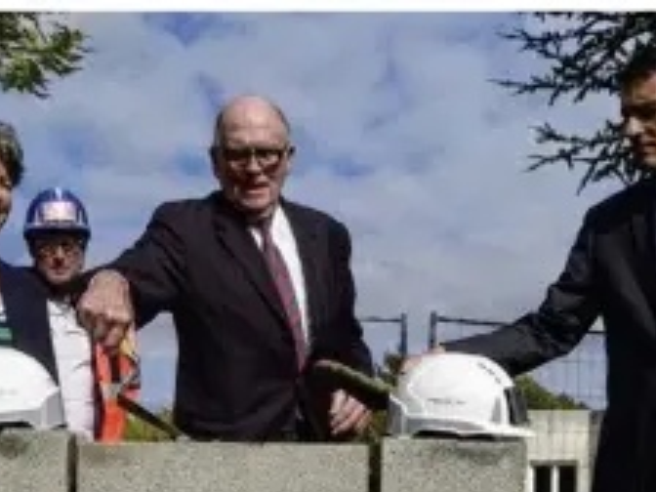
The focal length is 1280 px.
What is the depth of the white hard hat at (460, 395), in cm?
254.7
